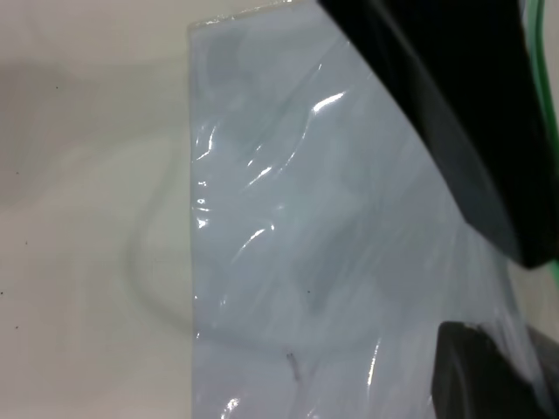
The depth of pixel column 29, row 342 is 29.7cm.
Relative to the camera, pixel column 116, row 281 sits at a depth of 29.8cm.
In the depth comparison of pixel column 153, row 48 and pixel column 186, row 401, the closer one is pixel column 186, row 401.
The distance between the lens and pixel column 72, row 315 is 29.7cm.
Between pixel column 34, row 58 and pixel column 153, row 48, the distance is 9.8cm.
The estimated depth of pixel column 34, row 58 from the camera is 39.3cm.
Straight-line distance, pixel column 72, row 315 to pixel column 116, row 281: 3.0cm.
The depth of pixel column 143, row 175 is 32.3cm.
